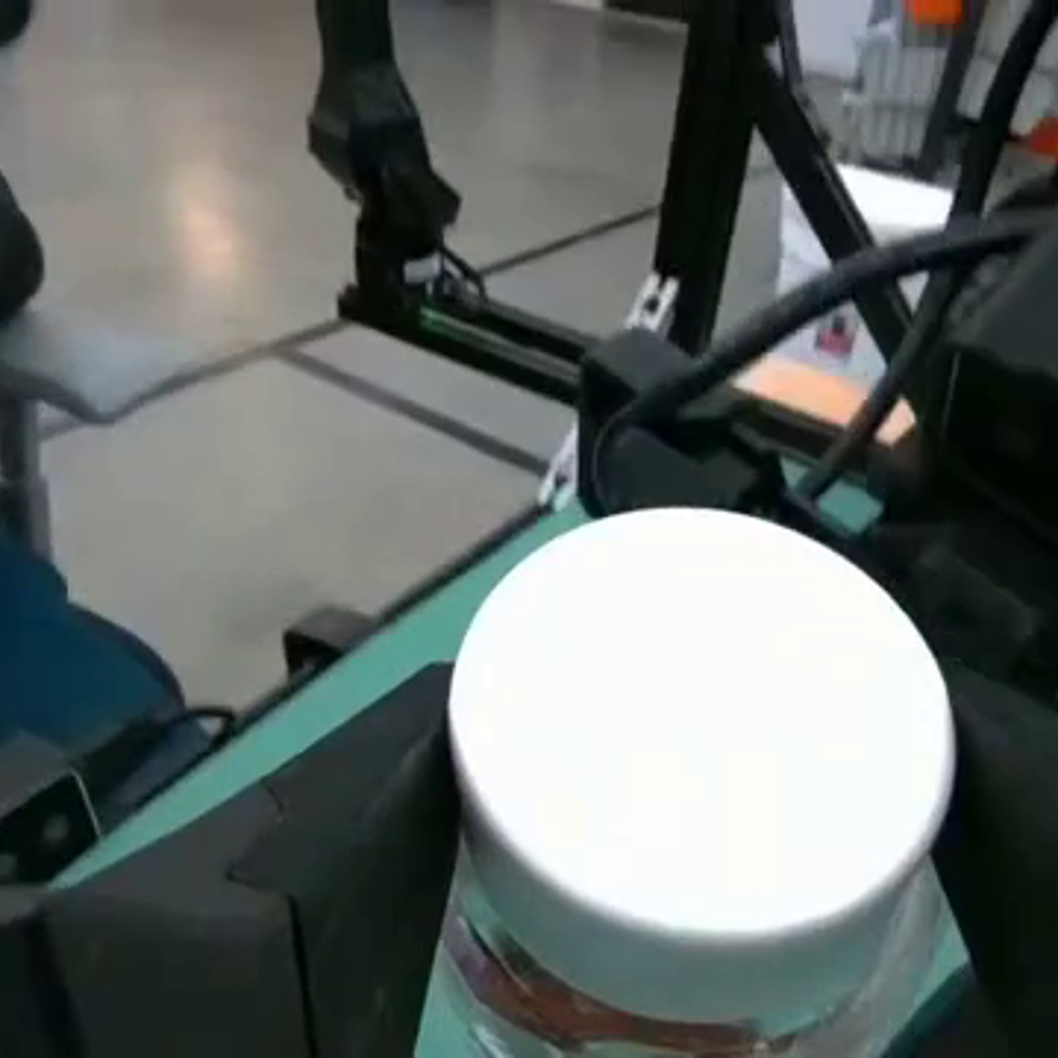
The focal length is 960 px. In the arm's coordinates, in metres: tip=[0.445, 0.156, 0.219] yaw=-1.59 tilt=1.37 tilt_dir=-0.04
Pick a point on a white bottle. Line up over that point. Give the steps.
White bottle: at (697, 709)
Spot straight below the gripper: (682, 695)
Offset right in the image ≈ -0.002 m
Offset up in the image ≈ -0.019 m
Image right, in the arm's axes = (cos(yaw), sin(yaw)) = (cos(-1.59), sin(-1.59)) = (-0.019, -1.000)
Image up, in the arm's axes = (-sin(yaw), cos(yaw)) = (1.000, -0.019)
Move = offset right × image right + offset up × image up = -0.002 × (-0.019, -1.000) + (-0.019) × (1.000, -0.019) = (-0.019, 0.002) m
New position = tip + move = (0.445, 0.156) + (-0.019, 0.002) = (0.426, 0.158) m
Distance to move = √((-0.019)² + 0.002²) = 0.019 m
Already lined up (within 0.02 m)? 0.019 < 0.02, so yes
